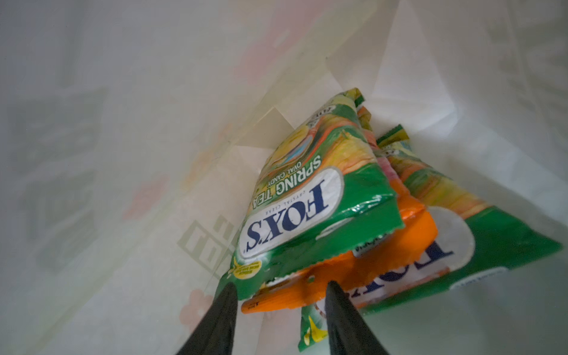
Can you measure the point at <479, 138> to the green-yellow snack near <309, 198>?
16.0 cm
Measure how far the point at <221, 243> and the point at <318, 136> are from each other.
11.7 cm
Depth ordering question: the point at <400, 211> in front of the green-yellow snack near <309, 198> relative to the camera? Return a boolean.
True
More than 40 cm between the camera and the point at <221, 243>? Return a boolean.
False
So which is further, the point at <448, 249> or the point at <280, 336>?
The point at <280, 336>
camera distance: the point at <230, 176> less than the point at <318, 136>? Return a boolean.
False
is the point at <479, 138> further away than 40 cm from cam
Return a boolean.
False
I'd like to know the distance between the point at <448, 249> and the point at <400, 211>.
3.9 cm
